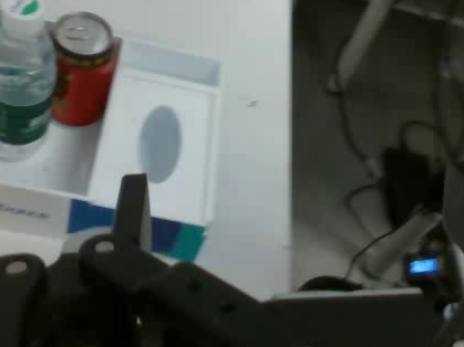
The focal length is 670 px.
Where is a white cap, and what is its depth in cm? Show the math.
Pixel: (23, 20)
Endpoints: (4, 14), (43, 14)
Apparent size = 43 - 4 = 39 px
Real size ≈ 2.8 cm
Distance from the camera = focal length * real size / apparent size = 670 * 2.8 / 39 = 48.1 cm
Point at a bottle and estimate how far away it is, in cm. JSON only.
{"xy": [21, 64], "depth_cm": 53.8}
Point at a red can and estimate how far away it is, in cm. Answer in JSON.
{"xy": [82, 34], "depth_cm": 60.9}
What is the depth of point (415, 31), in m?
2.158
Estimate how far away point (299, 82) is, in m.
1.895
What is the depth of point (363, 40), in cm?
168.6
